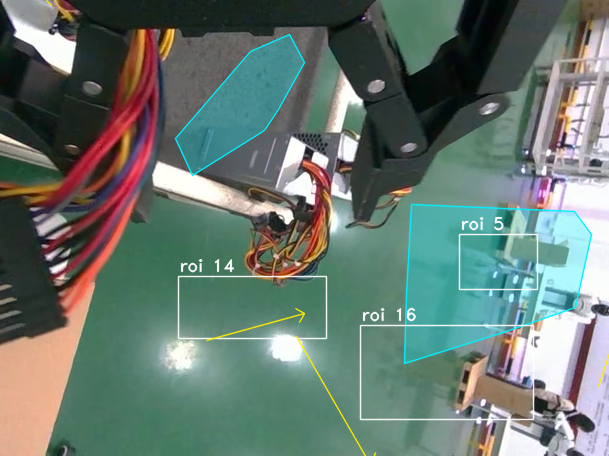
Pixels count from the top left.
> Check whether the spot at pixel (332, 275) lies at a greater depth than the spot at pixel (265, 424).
yep
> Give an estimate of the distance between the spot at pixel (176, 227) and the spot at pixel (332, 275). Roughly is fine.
1.2 m
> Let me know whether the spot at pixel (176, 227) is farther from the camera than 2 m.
nope
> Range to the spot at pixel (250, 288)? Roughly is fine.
2.0 m
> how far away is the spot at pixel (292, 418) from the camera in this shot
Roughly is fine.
2.4 m
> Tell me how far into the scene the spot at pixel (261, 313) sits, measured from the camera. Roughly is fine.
2.1 m
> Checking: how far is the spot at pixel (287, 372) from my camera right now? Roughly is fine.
2.3 m
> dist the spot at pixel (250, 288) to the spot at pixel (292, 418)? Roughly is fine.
1.0 m
